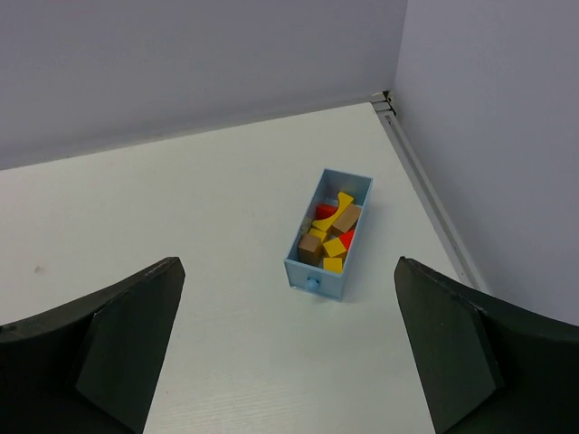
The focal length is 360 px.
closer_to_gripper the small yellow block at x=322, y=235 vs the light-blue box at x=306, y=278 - the light-blue box
